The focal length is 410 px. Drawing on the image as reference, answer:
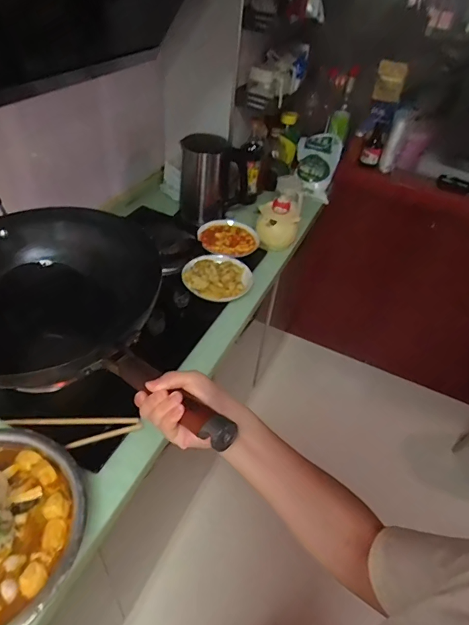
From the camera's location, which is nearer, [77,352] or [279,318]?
[77,352]

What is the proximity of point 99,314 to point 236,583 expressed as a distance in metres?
1.143

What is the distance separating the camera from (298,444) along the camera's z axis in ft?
7.693

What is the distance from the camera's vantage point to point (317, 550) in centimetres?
42.3

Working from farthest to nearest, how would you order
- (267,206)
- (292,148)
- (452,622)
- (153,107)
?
(292,148) > (153,107) > (267,206) > (452,622)

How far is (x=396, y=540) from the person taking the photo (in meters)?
0.372

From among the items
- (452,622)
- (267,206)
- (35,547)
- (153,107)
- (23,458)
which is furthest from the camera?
(153,107)

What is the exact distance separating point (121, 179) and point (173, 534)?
1.158 metres

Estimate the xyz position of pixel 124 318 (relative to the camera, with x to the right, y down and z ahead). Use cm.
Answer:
(-18.3, 1.0, 68.8)

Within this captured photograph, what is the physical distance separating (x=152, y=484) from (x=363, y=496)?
58.05 inches

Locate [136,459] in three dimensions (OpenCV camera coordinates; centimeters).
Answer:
(-16.9, 25.4, 71.3)

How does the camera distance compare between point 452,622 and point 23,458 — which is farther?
point 23,458

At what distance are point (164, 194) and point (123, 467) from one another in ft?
3.164

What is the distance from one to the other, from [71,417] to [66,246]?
0.313 m

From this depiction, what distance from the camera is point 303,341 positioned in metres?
2.190

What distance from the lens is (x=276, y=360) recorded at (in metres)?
2.282

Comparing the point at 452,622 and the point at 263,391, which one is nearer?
the point at 452,622

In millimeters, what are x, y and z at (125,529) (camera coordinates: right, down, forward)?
(-353, 707, 1340)

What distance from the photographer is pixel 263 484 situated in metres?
0.434

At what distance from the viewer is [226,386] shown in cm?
226.5

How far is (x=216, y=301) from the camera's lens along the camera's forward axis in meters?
1.001

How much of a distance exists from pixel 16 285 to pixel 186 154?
0.732 meters

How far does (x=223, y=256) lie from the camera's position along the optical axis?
1.108 metres
